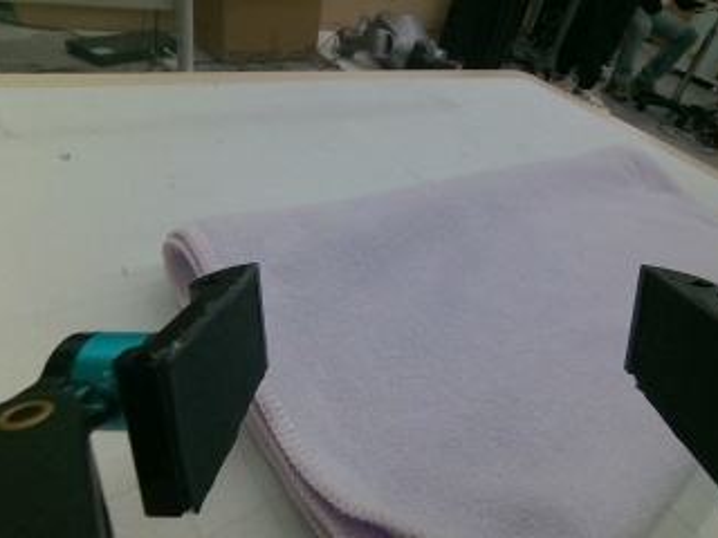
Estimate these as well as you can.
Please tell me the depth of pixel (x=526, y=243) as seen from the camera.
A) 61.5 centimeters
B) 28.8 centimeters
B) 28.8 centimeters
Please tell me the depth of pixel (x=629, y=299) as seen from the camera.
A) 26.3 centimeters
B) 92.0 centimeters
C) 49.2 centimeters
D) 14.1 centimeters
A) 26.3 centimeters
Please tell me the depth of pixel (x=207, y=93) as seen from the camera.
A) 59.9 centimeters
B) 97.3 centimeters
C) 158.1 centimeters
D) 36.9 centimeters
D) 36.9 centimeters
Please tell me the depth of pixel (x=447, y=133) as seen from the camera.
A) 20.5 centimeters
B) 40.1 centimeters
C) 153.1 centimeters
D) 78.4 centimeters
B) 40.1 centimeters
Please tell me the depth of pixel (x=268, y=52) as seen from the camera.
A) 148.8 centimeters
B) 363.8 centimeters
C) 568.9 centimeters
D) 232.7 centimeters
D) 232.7 centimeters
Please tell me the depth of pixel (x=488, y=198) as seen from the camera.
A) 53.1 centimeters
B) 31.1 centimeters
B) 31.1 centimeters
